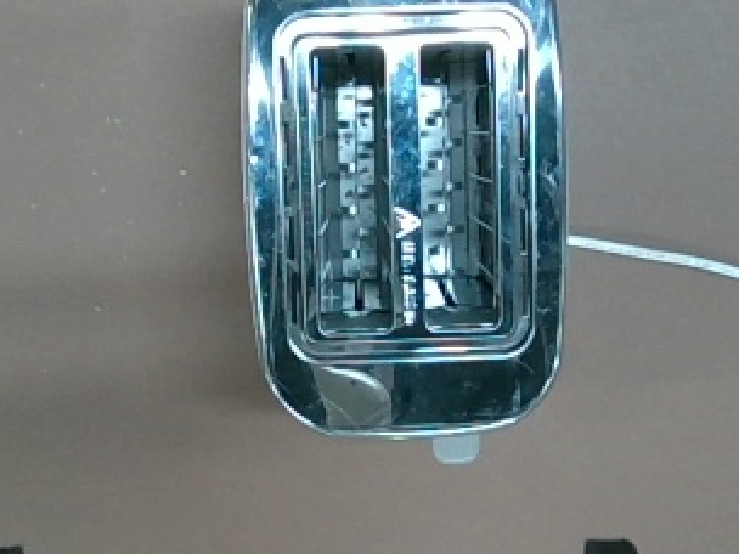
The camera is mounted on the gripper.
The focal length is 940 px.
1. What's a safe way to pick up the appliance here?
Make sure it's unplugged and cool, then hold it by its outer sides and keep clear of the slots.
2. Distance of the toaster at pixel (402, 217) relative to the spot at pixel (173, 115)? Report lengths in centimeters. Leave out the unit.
23.6
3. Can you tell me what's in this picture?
A shiny two-slot toaster is seen from above on a plain brownish surface, with a pale cord running off to the right and a few crumbs scattered to the left.
